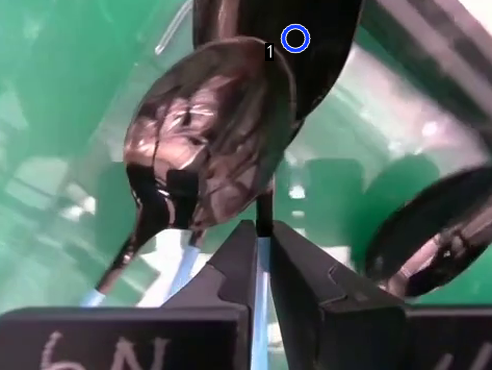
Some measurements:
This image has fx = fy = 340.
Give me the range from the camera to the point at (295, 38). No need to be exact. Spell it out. Ten centimetres.
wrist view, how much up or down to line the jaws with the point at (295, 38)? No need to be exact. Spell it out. Up by six centimetres.
